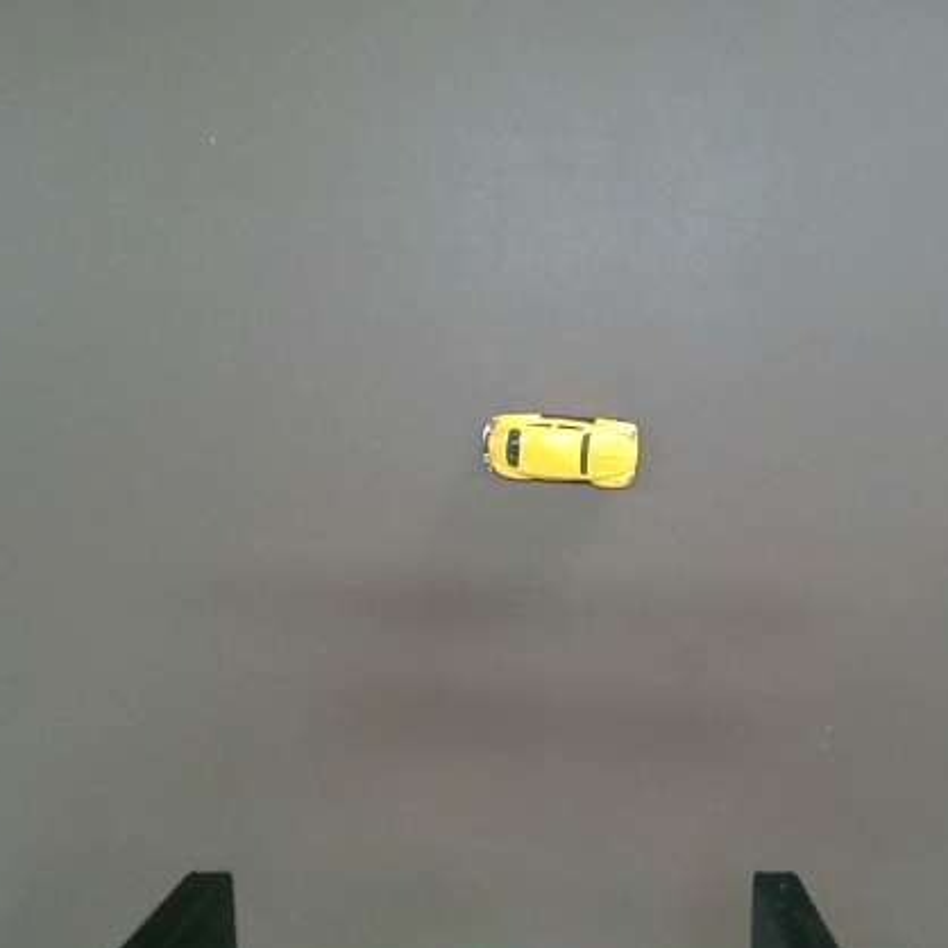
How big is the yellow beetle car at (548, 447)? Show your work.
Real span ≈ 10.8 cm
Endpoints: (483, 441), (636, 456)
Span in the image = √((636 - 483)² + (456 - 441)²) = 154 px
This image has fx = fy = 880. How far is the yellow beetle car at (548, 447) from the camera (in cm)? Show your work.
Depth = focal length · real span / span in the image = 880 · 10.8 / 154 = 61.7 cm
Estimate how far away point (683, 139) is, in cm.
58.9
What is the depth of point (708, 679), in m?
0.672
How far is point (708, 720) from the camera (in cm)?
67.9
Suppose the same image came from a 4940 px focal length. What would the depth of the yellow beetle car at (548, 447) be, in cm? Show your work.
Depth = focal length · real span / span in the image = 4940 · 10.8 / 154 = 346.4 cm
